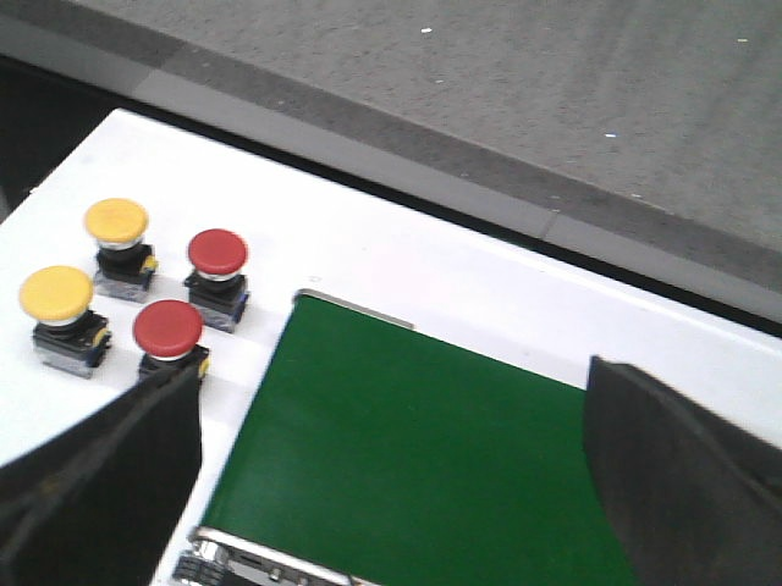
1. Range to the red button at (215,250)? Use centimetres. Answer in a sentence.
In camera coordinates, the red button at (215,250) has a depth of 39 cm.
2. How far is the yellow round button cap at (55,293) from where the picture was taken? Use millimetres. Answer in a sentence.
Looking through the camera, the yellow round button cap at (55,293) is about 344 mm away.
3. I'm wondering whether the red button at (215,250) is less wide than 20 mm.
No.
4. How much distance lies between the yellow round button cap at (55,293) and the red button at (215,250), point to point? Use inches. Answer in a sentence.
Measured point to point, the yellow round button cap at (55,293) and the red button at (215,250) are 4 in apart.
